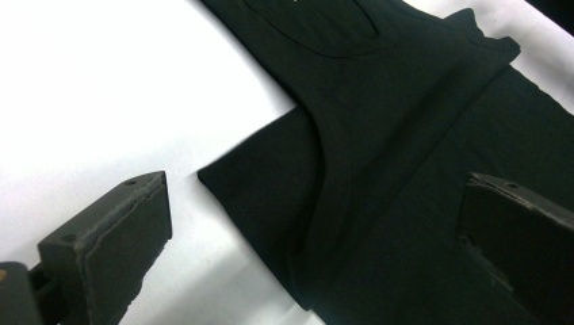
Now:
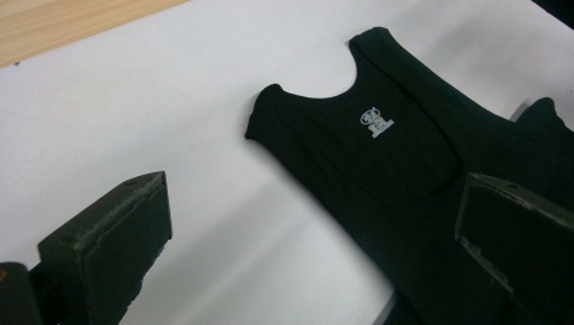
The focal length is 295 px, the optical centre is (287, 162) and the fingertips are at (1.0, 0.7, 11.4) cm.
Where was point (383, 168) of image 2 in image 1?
[299, 21]
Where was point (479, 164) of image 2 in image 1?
[396, 40]
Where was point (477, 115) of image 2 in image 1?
[398, 7]
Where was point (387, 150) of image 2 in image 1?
[306, 11]
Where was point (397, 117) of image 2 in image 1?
out of view
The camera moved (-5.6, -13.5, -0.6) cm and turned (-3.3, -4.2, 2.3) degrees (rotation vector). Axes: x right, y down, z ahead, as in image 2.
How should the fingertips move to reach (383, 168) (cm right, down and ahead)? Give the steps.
In image 1: (299, 21)
Lens distortion: small
Without the rotation = (299, 21) rotated by (3.3, 4.2, -2.3) degrees = (315, -2)
Shift in y = -2 − 168 = -170 px
Pixels from centre = -2 − 162 = -164 px
Depth = (focal length × move down − pixels from centre × move ahead) ÷ shift = (295 × (-13.5) − (-164) × (-0.6)) ÷ (-170) = (-3982.5 − 98.4) ÷ (-170) = -4080.9 ÷ (-170) = 24.0 cm
Right of the camera = (x − centre x) × depth ÷ focal length = (383 − 287) × 24.0 ÷ 295 = 7.8 cm
Down from the camera = (y − centre y) × depth ÷ focal length = (168 − 162) × 24.0 ÷ 295 = 0.5 cm
Offset = (right, down, depth) − fingertips = (7.8, 0.5, 24.0) − (1.0, 0.7, 11.4) = (6.8, -0.2, 12.6) cm
Between the fingers? no
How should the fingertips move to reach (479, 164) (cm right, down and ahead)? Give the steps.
In image 1: (396, 40)
Lens distortion: small
Without the rotation = (396, 40) rotated by (3.3, 4.2, -2.3) degrees = (419, 10)
Shift in y = 10 − 164 = -154 px
Pixels from centre = 10 − 162 = -152 px
Depth = (focal length × move down − pixels from centre × move ahead) ÷ shift = (295 × (-13.5) − (-152) × (-0.6)) ÷ (-154) = (-3982.5 − 91.2) ÷ (-154) = -4073.7 ÷ (-154) = 26.5 cm
Right of the camera ≈ 17.5 cm
Down from the camera ≈ 0.2 cm
Offset = (right, down, depth) − fingertips = (17.5, 0.2, 26.5) − (1.0, 0.7, 11.4) = (16.5, -0.5, 15.1) cm
Between the fingers? no
